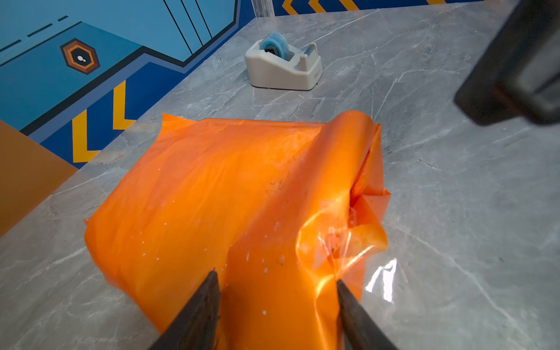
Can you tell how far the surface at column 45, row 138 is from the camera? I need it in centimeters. The surface at column 45, row 138 sits about 31.3cm away.
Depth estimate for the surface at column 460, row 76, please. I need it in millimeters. Roughly 238mm from the viewpoint.
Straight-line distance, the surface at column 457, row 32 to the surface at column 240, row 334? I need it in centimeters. Looks like 43.4cm.
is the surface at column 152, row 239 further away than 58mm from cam Yes
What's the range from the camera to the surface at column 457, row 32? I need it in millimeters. Estimated at 288mm.
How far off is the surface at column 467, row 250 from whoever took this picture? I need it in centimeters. The depth is 14.3cm.
